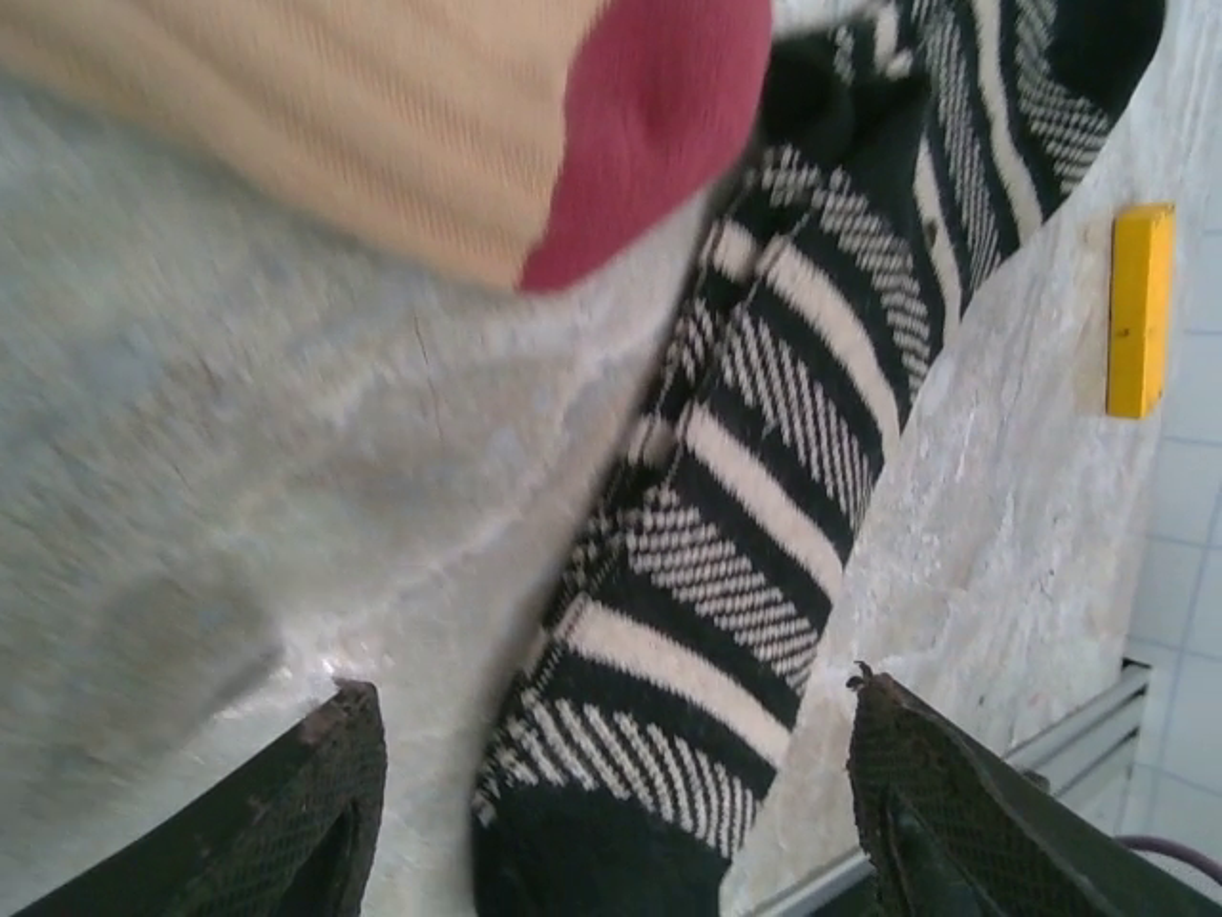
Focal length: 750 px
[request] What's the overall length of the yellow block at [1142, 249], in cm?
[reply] My estimate is 9.3 centimeters.
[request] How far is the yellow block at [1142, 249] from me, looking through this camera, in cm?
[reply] Roughly 31.3 centimeters from the viewpoint.
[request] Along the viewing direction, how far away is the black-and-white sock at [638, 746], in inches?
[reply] Roughly 5.7 inches from the viewpoint.
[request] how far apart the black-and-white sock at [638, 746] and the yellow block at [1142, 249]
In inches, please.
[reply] Straight line: 12.3 inches.
